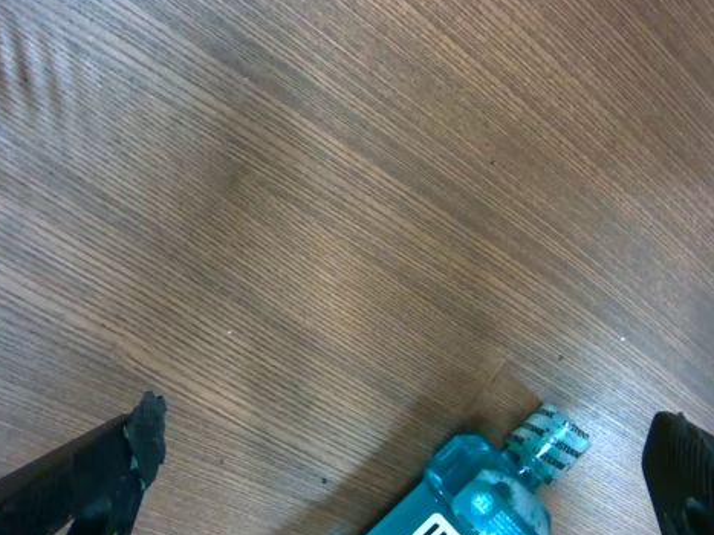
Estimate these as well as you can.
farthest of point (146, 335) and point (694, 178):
Point (694, 178).
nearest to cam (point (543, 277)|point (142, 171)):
Point (142, 171).
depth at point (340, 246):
23.4cm.
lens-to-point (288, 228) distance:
22.7cm.
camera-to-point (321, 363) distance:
24.2cm.
